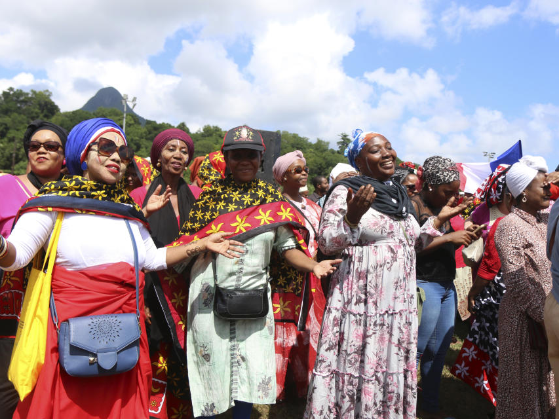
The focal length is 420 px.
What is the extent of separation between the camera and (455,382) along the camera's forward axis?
481 cm

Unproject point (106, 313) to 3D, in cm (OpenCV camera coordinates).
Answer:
(-87, 53, 211)

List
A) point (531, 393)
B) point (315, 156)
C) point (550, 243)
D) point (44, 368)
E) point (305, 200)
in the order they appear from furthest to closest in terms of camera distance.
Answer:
point (315, 156) → point (305, 200) → point (531, 393) → point (550, 243) → point (44, 368)

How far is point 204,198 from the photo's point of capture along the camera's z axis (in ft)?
9.84

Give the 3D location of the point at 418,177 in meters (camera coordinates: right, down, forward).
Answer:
(1.82, -0.42, 5.60)

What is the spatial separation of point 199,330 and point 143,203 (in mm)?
1156

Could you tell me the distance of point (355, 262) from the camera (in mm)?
2855

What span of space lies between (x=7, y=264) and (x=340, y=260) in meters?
1.76

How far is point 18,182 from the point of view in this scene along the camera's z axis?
2.89 m

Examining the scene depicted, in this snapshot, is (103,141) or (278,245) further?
(278,245)

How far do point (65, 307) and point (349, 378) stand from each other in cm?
181

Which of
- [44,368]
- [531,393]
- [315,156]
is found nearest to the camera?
[44,368]

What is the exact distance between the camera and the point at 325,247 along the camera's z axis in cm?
280

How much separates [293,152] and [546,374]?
2.95m

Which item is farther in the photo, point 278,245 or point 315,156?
point 315,156

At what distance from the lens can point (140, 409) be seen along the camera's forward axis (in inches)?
87.4

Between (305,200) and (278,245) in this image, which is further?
(305,200)

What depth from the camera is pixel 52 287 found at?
2.07 meters

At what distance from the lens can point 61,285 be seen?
6.77ft

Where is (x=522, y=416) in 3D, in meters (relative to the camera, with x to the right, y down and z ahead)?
(1.78, 1.52, 3.15)

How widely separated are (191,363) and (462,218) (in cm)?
343

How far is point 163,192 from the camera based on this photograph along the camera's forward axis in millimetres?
3381

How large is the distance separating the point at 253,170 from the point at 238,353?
1227 mm
